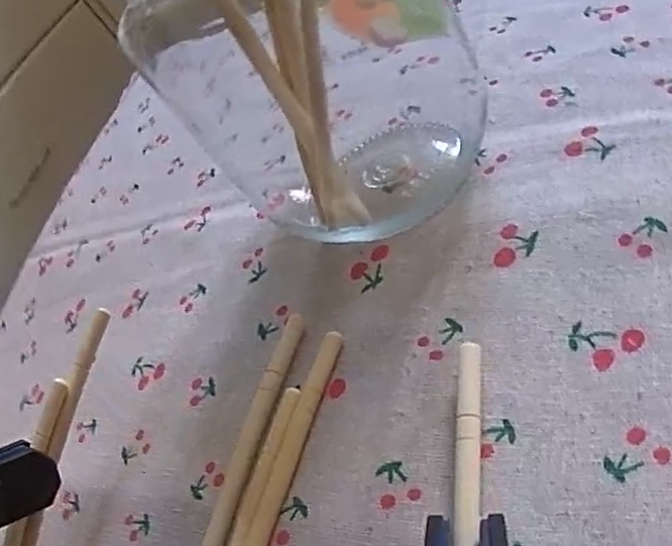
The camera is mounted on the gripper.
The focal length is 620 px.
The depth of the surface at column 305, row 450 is 0.163 meters.
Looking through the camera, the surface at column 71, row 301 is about 0.286 meters away.
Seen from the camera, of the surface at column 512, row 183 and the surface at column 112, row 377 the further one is the surface at column 112, row 377.
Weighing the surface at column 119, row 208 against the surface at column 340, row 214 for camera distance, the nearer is the surface at column 340, row 214.
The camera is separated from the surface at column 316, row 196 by 0.187 meters.
